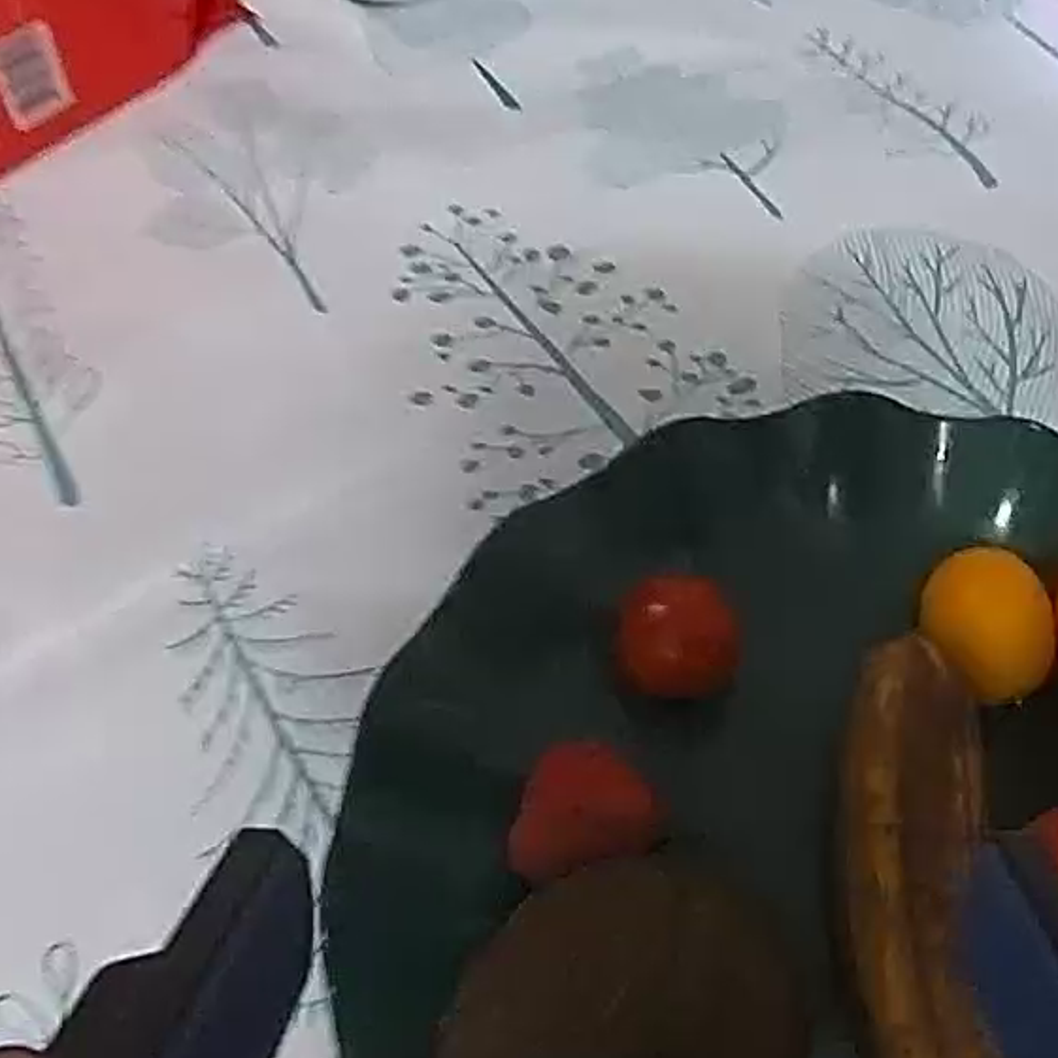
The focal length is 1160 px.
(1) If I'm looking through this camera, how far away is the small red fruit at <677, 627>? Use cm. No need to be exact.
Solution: roughly 25 cm
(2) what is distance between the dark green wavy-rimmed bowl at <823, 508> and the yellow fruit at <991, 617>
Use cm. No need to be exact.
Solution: roughly 5 cm
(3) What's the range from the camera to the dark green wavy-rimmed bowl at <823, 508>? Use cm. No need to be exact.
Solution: roughly 28 cm
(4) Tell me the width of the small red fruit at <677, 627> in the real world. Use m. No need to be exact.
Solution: roughly 0.03 m
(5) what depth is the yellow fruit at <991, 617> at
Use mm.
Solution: roughly 248 mm
